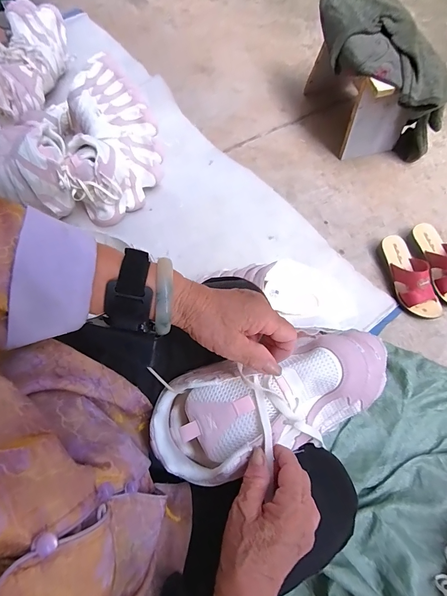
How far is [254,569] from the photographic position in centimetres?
23.2

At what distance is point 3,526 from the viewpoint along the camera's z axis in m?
0.142

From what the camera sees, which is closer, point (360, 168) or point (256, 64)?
point (360, 168)

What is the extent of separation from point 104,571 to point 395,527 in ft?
2.179

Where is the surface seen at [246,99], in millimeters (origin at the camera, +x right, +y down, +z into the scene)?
(73, -651, 1105)

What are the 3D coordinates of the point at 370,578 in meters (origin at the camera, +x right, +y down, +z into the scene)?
(0.287, 0.550, 0.615)

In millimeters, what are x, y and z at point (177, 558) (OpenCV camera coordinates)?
(-45, 249, 294)

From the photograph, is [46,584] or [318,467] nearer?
[46,584]

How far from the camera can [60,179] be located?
76.7cm

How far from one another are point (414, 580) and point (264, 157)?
106.7 cm

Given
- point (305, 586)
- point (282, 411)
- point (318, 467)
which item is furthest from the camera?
point (305, 586)

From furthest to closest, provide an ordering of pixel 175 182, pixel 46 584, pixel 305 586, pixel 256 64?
pixel 256 64
pixel 175 182
pixel 305 586
pixel 46 584

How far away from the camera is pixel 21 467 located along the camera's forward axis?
0.551ft

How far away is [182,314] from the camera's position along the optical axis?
0.868 ft

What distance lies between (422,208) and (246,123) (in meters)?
0.587

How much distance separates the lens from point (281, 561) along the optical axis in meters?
0.239

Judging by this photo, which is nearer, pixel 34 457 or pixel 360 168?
pixel 34 457

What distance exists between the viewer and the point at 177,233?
0.925 meters

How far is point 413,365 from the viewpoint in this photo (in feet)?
2.412

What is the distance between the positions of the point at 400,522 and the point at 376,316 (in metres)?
0.443

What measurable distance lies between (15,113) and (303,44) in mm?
1006

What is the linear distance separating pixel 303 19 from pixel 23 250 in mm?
1521

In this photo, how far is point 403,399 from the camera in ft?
2.346
